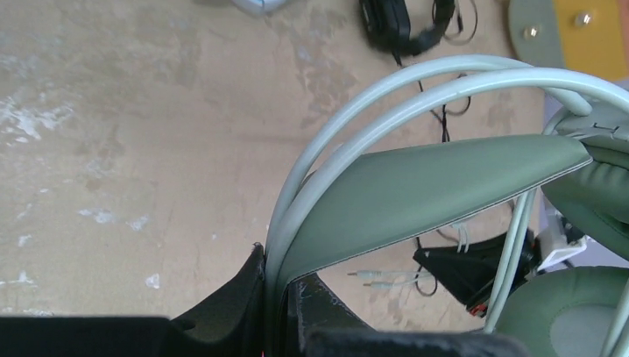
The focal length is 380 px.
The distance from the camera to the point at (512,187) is 0.116 metres.
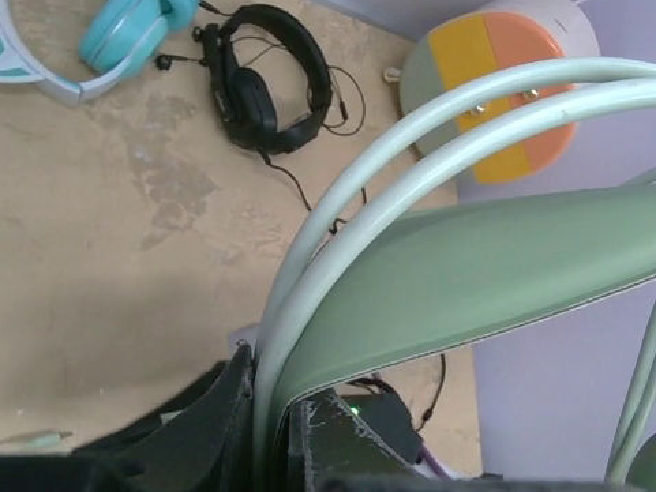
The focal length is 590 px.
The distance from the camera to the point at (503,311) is 0.110 metres.
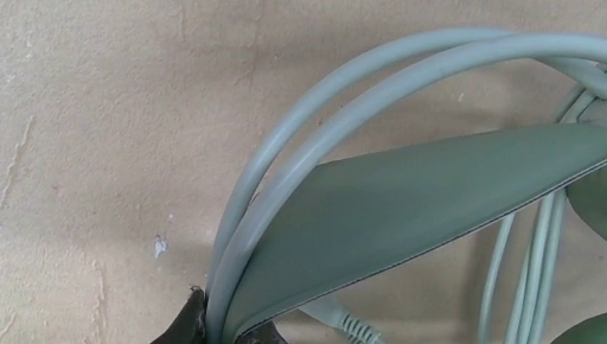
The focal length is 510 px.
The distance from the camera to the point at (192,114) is 0.188 metres.
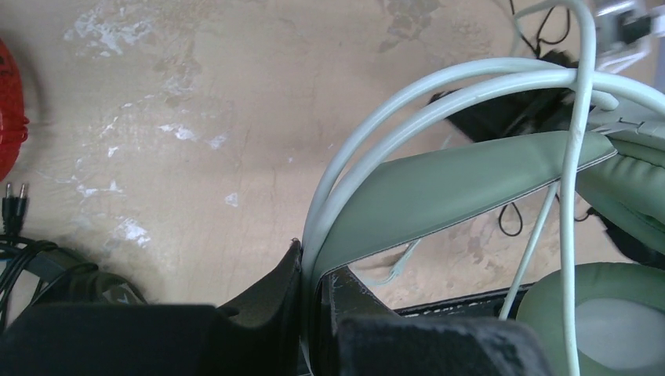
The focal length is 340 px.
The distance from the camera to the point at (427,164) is 0.121 metres.
